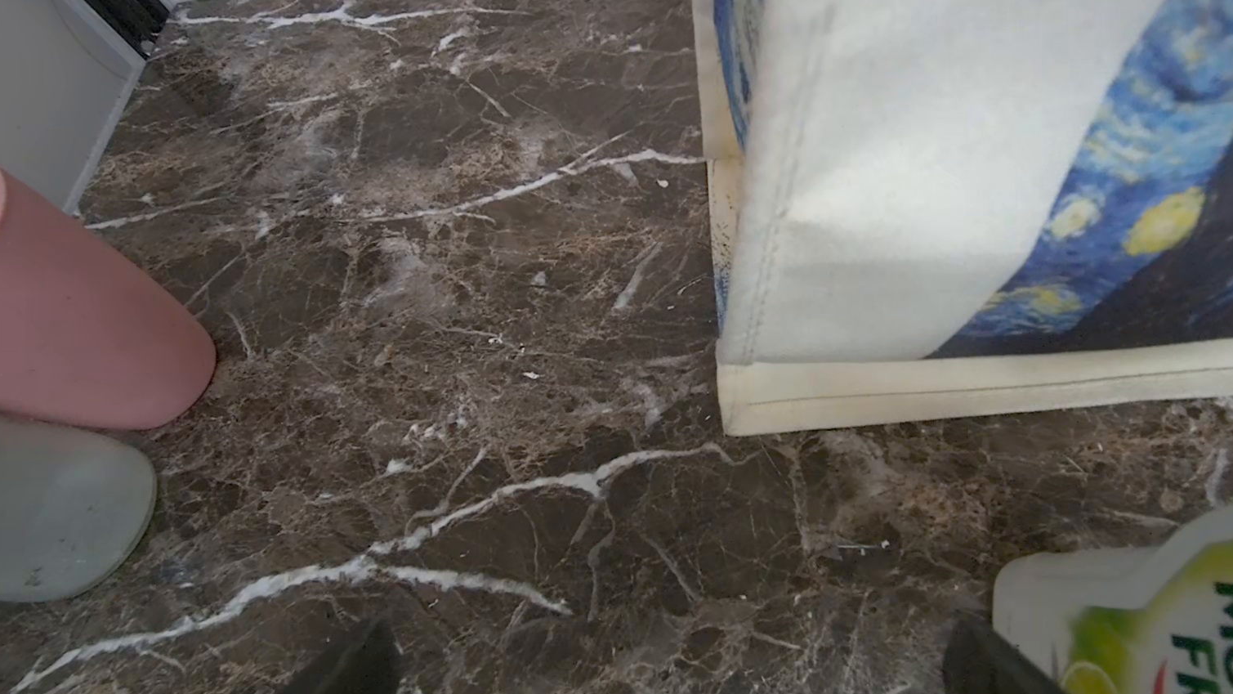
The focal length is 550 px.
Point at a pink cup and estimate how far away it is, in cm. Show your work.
Position in the image: (35, 328)
Edges: (24, 414), (63, 214)
Apparent size = √((63 − 24)² + (414 − 214)²) = 204 px
Real size ≈ 7.3 cm
Depth = focal length × real size ÷ apparent size = 550 × 7.3 ÷ 204 = 19.7 cm
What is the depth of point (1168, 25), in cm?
8.6
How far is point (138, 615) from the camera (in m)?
0.228
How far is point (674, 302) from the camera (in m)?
0.267
